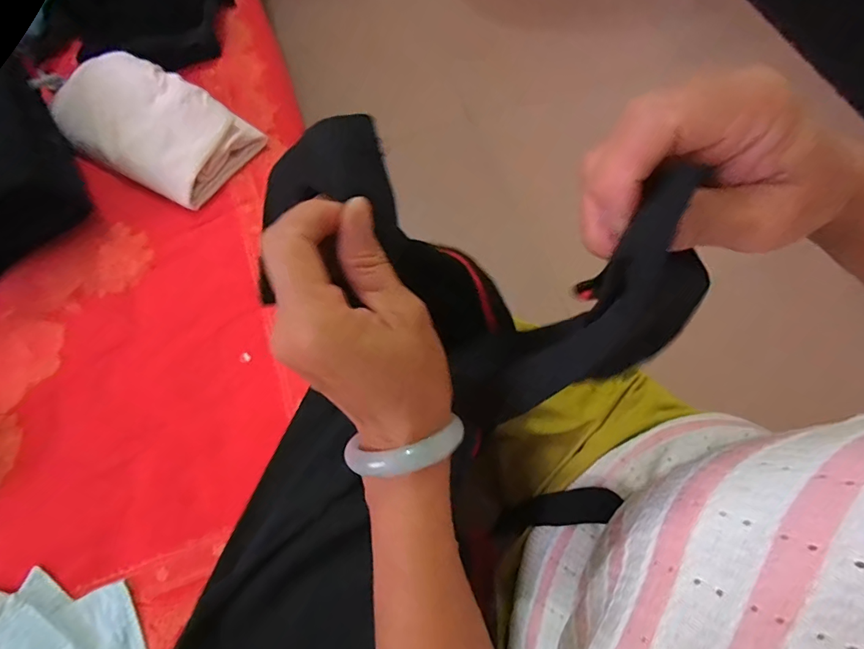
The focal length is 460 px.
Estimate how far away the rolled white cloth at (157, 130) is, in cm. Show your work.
Edges: (68, 78), (237, 172)
Physical size ≈ 23.2 cm
Size in the image = √((237 − 68)² + (172 − 78)²) = 193 px
Depth = focal length × physical size ÷ size in the image = 460 × 23.2 ÷ 193 = 55.3 cm
